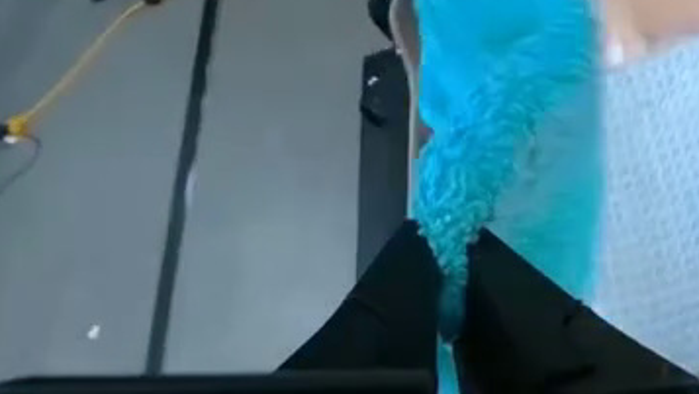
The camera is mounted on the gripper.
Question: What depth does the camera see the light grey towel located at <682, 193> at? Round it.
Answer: Approximately 0.3 meters.

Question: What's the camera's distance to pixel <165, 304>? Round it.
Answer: 1.8 meters or so.

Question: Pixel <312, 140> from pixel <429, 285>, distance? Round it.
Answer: Just about 1.6 meters.

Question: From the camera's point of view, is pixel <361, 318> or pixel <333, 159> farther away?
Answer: That would be pixel <333, 159>.

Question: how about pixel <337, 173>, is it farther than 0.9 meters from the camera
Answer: Yes

